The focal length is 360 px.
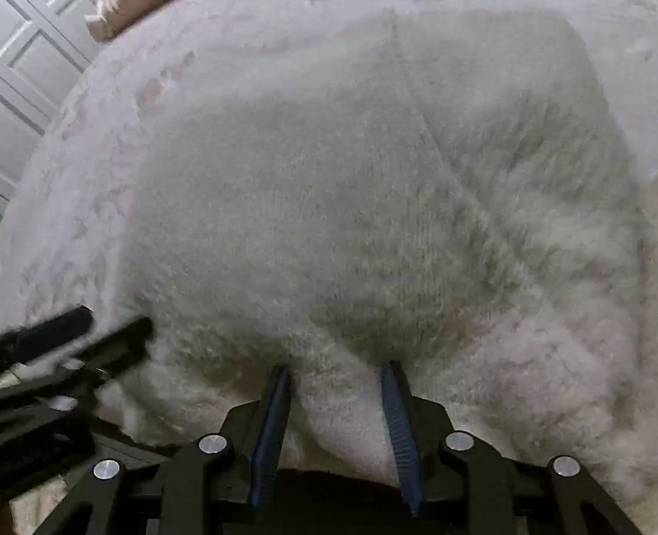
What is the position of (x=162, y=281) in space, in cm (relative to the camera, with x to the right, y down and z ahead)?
(-7.4, 0.6, 15.0)

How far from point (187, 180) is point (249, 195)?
0.042 metres

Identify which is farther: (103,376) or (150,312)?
(150,312)

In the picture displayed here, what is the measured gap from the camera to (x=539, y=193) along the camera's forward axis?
109mm

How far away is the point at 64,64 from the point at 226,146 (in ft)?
5.520

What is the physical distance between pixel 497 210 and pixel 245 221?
0.310ft

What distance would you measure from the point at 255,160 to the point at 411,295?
0.287ft

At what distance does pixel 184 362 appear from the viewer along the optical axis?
0.456ft

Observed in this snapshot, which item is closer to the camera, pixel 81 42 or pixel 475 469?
pixel 475 469

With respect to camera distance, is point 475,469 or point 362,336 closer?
point 475,469

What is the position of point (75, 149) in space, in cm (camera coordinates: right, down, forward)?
(-39.0, -18.6, 43.6)

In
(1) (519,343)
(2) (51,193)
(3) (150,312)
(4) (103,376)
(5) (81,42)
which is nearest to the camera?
(1) (519,343)

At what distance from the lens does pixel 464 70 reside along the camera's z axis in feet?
0.428

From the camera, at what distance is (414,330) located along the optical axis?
11.3 centimetres

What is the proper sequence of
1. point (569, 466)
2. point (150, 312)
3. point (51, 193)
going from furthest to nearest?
point (51, 193) → point (150, 312) → point (569, 466)

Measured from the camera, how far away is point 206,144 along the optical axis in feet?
0.538

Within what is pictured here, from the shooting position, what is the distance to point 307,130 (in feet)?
0.472

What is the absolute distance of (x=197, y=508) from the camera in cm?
5.4

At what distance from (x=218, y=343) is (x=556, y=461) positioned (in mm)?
119

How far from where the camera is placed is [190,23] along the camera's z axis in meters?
0.485

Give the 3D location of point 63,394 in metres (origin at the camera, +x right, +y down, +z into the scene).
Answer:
(-0.097, 0.045, 0.100)

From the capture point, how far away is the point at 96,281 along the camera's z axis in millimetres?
271

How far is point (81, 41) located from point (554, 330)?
1.948m
